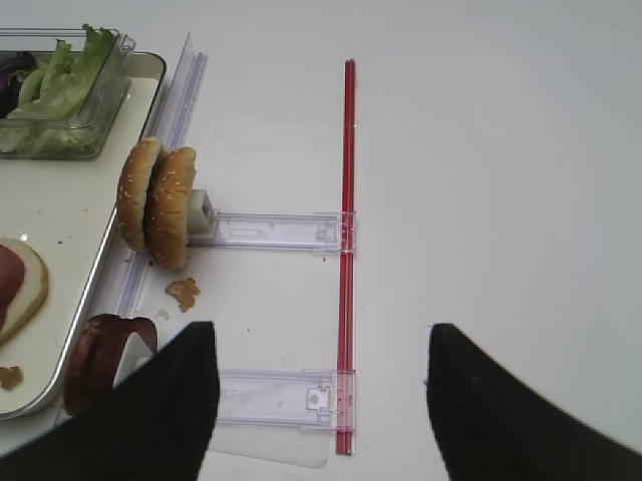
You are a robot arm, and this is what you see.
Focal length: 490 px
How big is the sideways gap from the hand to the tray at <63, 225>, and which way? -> Left: 20.5 cm.
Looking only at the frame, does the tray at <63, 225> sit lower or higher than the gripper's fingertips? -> Higher.
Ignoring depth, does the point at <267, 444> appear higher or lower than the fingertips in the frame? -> Lower.
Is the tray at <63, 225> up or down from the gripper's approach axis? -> Down.
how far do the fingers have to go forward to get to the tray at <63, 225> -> 26.6 cm.
